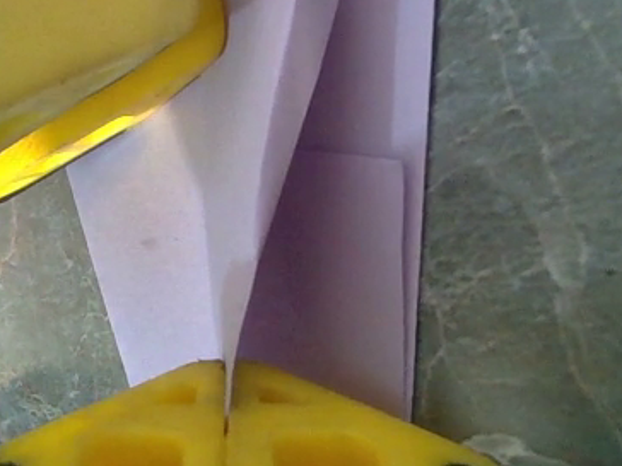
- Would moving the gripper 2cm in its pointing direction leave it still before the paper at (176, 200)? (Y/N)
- Y
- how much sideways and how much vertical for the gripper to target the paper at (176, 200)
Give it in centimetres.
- Pointing the fingers straight at the paper at (176, 200) calls for a shift of 1.0cm to the left and 1.2cm up.
